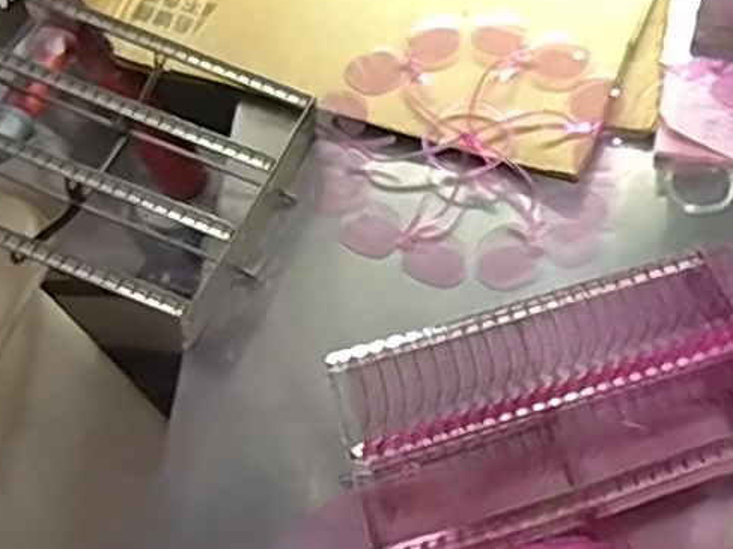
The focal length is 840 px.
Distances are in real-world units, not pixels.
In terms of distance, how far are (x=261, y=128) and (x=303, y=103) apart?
0.09 meters

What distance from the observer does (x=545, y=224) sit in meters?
0.72

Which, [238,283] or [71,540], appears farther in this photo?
[71,540]

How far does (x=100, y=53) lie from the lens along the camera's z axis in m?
0.90

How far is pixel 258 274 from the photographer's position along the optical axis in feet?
2.44

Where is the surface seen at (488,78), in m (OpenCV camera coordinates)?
(0.119, -0.190, 0.810)

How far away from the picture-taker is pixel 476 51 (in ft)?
2.66

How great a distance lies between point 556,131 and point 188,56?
33.9 cm

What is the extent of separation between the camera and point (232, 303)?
2.411 feet

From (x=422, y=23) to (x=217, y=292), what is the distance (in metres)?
0.35

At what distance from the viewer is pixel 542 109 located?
77.8 cm

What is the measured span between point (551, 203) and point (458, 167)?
94 mm

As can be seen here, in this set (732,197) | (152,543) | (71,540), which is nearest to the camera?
(732,197)

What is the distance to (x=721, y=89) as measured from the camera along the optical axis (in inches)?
30.06

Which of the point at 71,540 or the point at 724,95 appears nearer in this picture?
the point at 724,95

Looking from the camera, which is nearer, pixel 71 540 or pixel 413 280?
pixel 413 280

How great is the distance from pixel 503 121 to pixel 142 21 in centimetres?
39.2

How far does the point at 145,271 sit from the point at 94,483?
28.8 cm

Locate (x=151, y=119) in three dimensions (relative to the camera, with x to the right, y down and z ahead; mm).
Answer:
(-181, -132, 743)

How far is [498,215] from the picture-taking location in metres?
0.74

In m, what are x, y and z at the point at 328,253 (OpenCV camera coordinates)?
(-0.031, -0.018, 0.746)

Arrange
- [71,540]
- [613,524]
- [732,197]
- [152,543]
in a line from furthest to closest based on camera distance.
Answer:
[152,543] → [71,540] → [732,197] → [613,524]

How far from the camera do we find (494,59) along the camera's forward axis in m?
0.80
